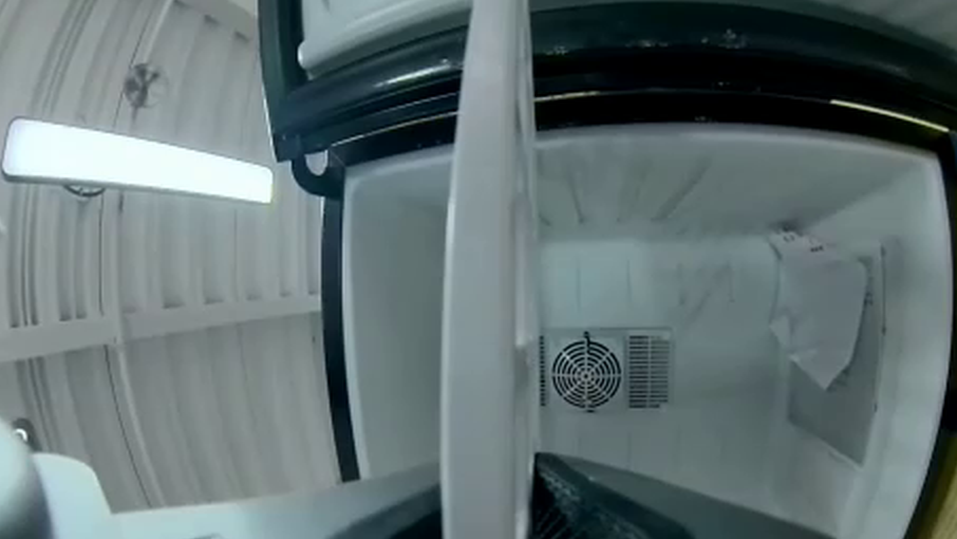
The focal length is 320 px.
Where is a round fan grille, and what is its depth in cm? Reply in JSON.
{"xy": [586, 373], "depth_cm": 25.4}
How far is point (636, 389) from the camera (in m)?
0.25
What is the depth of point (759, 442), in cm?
22.4
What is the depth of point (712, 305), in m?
0.24
